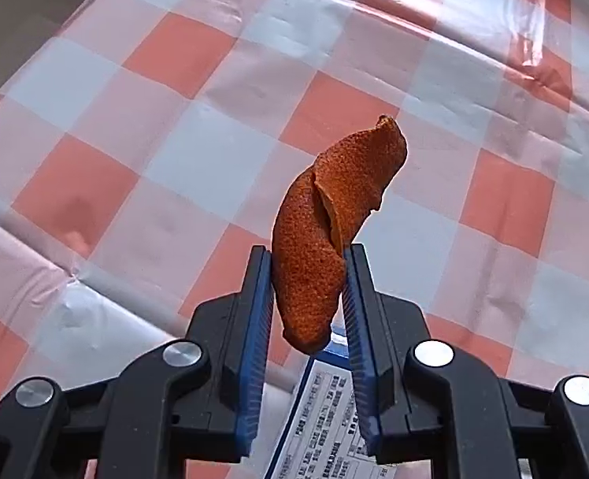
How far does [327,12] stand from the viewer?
0.297m

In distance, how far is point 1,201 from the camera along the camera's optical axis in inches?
9.22

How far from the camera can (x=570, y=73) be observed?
0.303 m

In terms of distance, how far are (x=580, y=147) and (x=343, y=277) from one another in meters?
0.258

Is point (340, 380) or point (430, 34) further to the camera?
point (430, 34)

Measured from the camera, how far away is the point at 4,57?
573mm

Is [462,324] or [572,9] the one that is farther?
[572,9]

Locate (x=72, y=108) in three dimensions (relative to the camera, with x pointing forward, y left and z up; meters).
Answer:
(0.259, 0.132, 0.073)

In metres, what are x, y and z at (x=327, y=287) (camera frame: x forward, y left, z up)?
(0.110, -0.007, -0.011)

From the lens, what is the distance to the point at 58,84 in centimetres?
26.3

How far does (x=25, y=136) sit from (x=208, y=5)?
14.9 centimetres

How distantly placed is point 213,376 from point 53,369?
17.0 cm

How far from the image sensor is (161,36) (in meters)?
0.283

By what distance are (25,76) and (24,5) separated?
497 millimetres

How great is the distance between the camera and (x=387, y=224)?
0.257m

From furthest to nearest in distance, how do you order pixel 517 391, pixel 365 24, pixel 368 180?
pixel 365 24 → pixel 368 180 → pixel 517 391

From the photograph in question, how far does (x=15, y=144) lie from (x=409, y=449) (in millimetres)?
265

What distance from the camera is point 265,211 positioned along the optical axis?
25.2cm

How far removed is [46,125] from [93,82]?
0.132 ft

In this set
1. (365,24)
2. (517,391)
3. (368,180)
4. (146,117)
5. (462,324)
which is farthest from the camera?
(365,24)

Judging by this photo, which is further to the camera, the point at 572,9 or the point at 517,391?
the point at 572,9

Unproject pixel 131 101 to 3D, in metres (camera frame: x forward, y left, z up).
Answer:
(0.265, 0.097, 0.078)

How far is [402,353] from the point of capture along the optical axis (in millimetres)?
85
